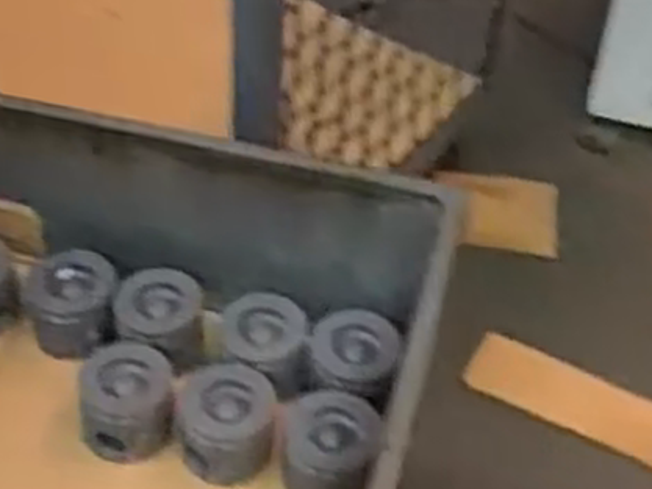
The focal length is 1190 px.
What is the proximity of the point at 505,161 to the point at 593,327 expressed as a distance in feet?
1.18

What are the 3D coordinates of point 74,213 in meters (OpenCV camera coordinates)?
(-0.269, -0.034, 1.277)

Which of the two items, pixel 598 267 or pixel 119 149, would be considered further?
pixel 598 267

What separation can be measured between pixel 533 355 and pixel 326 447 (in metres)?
0.82

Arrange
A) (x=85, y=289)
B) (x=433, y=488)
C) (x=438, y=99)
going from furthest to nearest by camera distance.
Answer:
(x=438, y=99)
(x=433, y=488)
(x=85, y=289)

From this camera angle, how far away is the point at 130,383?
116.2 centimetres

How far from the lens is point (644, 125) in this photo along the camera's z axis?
2.20 m

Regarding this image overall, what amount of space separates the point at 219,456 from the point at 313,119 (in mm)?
570

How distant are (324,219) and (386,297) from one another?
0.370 ft

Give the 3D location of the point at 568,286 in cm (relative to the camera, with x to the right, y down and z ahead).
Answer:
(41.8, 7.3, 204.7)

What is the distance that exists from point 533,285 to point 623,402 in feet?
0.93

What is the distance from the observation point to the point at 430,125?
1942mm

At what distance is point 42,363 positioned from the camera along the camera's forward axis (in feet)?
4.11

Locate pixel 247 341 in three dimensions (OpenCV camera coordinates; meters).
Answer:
(-0.079, 0.097, 1.202)

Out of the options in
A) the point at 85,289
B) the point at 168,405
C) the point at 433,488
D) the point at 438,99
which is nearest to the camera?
the point at 168,405

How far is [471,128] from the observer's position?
2.20 metres

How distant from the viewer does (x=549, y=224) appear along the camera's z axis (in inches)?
82.54

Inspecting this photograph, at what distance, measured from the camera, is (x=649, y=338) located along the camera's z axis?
6.542 feet

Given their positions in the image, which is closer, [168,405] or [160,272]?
[168,405]

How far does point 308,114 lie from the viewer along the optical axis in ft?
5.07

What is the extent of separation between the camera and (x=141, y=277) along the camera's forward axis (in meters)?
1.27

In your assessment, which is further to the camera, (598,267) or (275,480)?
(598,267)

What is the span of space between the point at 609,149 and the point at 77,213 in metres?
1.24
